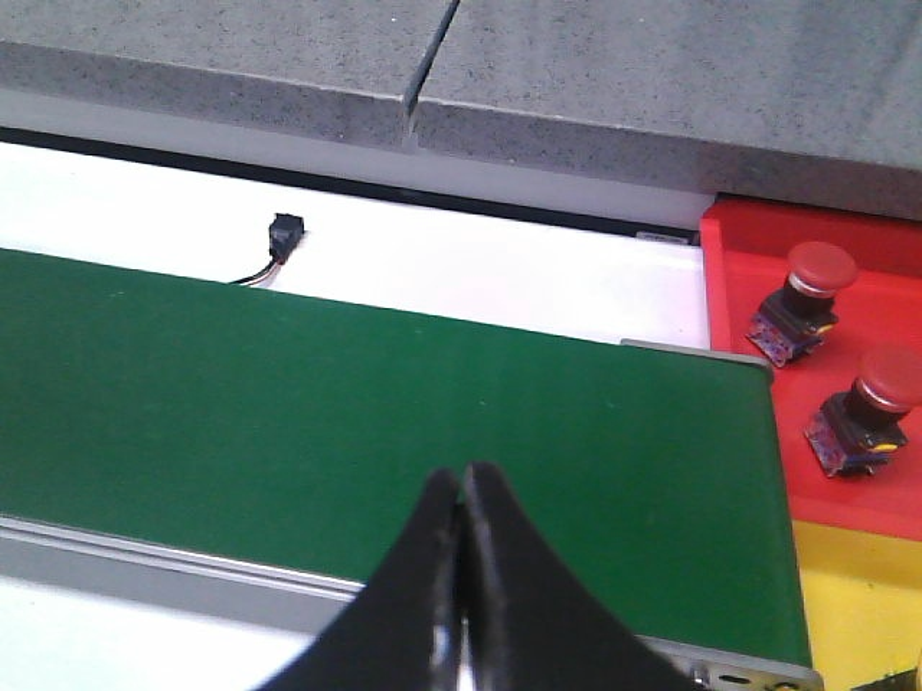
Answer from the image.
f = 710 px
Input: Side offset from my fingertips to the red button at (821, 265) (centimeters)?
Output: right 20.2
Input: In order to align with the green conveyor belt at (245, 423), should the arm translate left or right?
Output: left
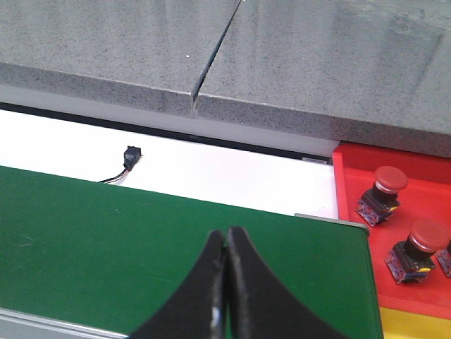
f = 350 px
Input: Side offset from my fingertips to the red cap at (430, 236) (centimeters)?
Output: right 20.4
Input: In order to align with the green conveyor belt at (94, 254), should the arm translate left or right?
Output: left
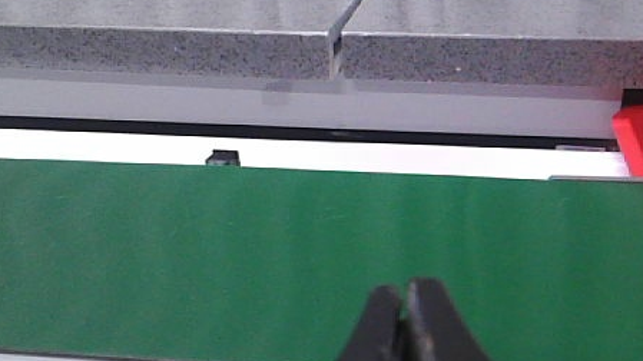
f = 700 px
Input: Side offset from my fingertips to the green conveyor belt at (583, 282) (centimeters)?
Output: right 7.4
